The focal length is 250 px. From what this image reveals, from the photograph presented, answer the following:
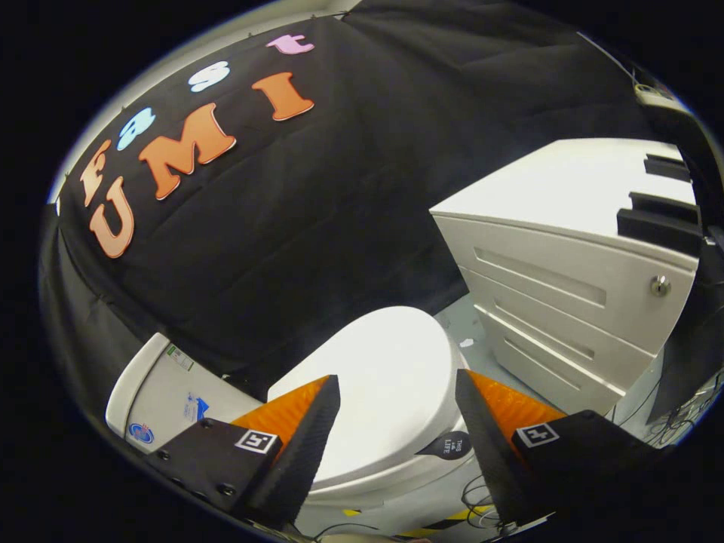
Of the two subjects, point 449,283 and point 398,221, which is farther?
point 449,283

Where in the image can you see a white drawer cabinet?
(554,302)

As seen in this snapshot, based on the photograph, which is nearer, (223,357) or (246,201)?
(246,201)

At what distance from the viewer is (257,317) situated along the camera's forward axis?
1017 mm

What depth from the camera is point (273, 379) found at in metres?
1.146

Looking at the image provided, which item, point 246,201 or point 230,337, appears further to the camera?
point 230,337

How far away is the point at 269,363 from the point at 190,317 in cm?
47.4

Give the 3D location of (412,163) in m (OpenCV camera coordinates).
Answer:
(0.204, -0.540, 0.960)

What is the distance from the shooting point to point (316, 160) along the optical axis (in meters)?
0.872

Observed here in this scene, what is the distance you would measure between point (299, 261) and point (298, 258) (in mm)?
15

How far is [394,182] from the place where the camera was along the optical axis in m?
0.972

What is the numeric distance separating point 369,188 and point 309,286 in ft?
1.722

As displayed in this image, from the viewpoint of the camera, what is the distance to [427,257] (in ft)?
3.666

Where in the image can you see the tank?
[155, 395]

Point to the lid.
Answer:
(378, 385)

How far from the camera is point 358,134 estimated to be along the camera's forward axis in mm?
877

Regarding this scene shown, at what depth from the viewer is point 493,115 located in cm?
84.5

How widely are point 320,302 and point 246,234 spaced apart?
45.5cm

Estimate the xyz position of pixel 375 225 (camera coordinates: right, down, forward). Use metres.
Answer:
(0.055, -0.222, 1.014)

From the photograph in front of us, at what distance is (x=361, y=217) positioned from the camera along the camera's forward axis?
990mm
